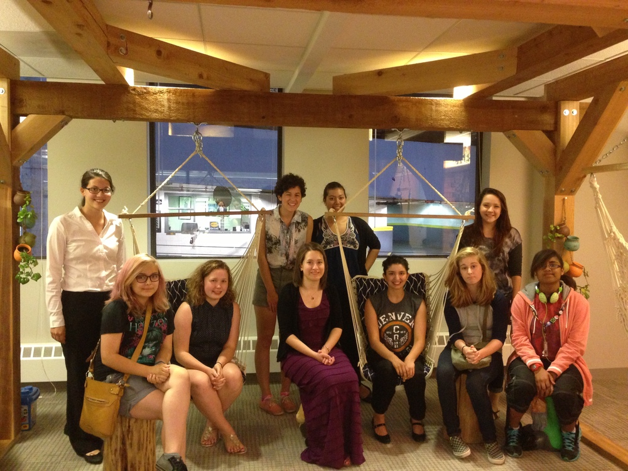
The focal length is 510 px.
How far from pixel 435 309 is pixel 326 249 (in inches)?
26.9

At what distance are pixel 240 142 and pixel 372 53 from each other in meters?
1.26

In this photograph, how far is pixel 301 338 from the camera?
2.58 m

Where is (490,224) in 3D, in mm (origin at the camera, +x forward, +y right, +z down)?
(2752, 949, -59)

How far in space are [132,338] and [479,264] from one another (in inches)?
65.1

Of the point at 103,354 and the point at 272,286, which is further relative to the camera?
the point at 272,286

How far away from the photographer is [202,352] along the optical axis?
2.47 meters

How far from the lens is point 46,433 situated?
2646 mm

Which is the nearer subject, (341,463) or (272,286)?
(341,463)

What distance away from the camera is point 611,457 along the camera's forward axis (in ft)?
7.91

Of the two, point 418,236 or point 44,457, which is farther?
point 418,236

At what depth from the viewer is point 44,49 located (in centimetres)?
261

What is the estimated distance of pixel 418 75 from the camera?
2.72 meters

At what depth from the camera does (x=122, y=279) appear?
2051mm

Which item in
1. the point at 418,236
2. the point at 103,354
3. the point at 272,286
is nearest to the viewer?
the point at 103,354

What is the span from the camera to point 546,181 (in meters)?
2.96

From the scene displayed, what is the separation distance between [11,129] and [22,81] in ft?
0.78

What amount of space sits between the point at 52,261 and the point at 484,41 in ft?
7.54

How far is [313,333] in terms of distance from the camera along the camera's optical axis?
258 centimetres

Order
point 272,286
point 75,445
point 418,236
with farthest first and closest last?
point 418,236
point 272,286
point 75,445

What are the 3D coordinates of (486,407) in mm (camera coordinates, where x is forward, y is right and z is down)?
(2439, 823, 820)

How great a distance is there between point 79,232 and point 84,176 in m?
0.25

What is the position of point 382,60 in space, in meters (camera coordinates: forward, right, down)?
(2.92, 0.39, -1.00)
